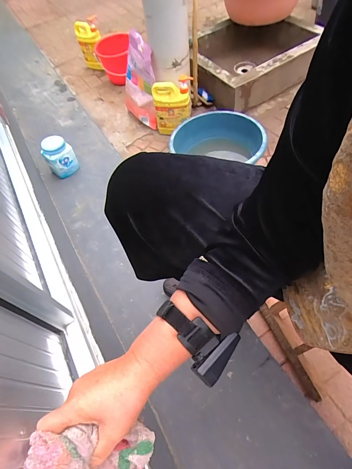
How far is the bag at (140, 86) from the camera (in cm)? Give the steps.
Edges: (137, 32), (141, 122)
Actual span ≈ 39.5 cm
Span in pixels = √((141 - 137)² + (122 - 32)²) = 90 px
Focal length ≈ 280 px
Distance from the camera = focal length · actual span / span in pixels = 280 · 39.5 / 90 = 122.9 cm
